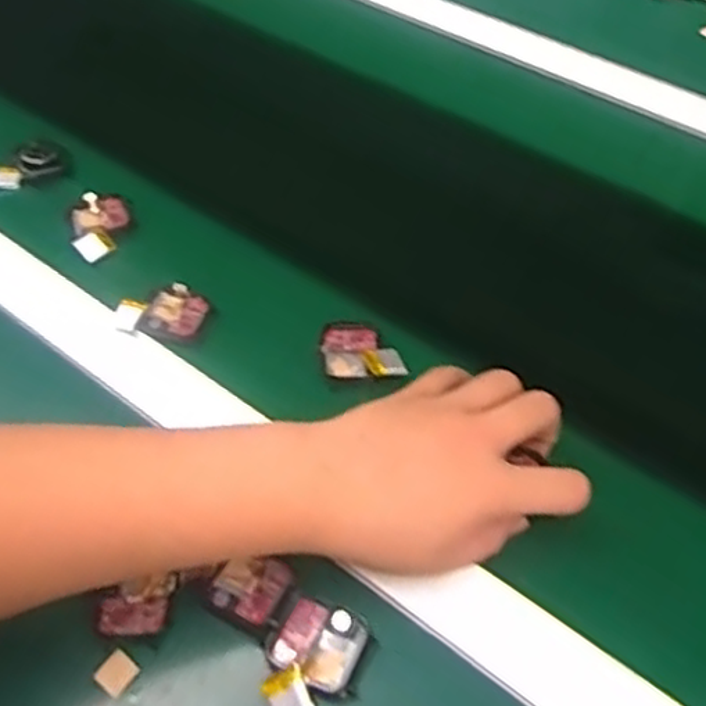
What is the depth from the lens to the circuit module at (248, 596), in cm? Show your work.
Opposite edges: (276, 558), (240, 629)
Actual size across the line of sight ≈ 3.8 cm
Size in pixels = sqrt((276 - 240)^2 + (629 - 558)^2) = 80 px
Focal length ≈ 840 px
Depth = focal length * actual size / size in pixels = 840 * 3.8 / 80 = 39.9 cm
